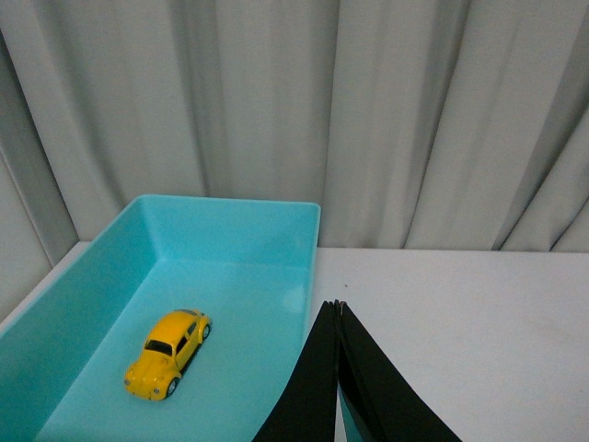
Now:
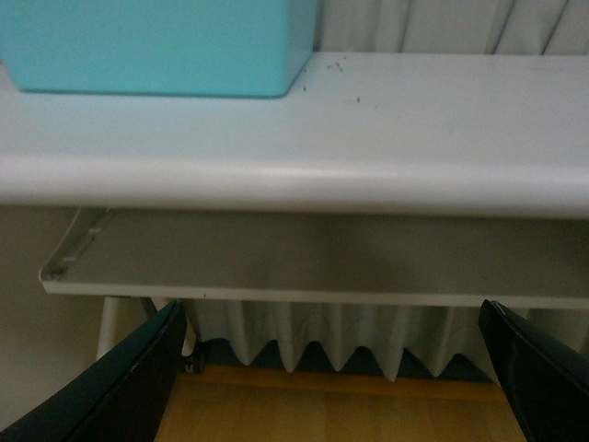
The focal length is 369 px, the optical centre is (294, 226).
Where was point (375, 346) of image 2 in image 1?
hidden
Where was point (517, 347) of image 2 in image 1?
on the gripper
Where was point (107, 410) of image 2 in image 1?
on the gripper
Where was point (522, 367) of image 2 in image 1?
on the gripper
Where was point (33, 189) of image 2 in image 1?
out of view
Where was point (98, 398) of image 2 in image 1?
on the gripper
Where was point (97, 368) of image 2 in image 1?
on the gripper
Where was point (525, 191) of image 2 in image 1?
out of view
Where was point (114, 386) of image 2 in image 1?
on the gripper
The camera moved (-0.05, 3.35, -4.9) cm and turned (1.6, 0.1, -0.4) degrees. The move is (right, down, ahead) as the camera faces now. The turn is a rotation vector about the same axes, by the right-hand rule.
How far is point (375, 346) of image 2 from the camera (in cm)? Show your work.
Same point in image 1: hidden, so can't triangulate
Estimated depth ≈ 89.5 cm
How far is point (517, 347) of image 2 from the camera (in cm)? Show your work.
Same point in image 1: it moves with the camera, so can't triangulate
Estimated depth ≈ 8.4 cm
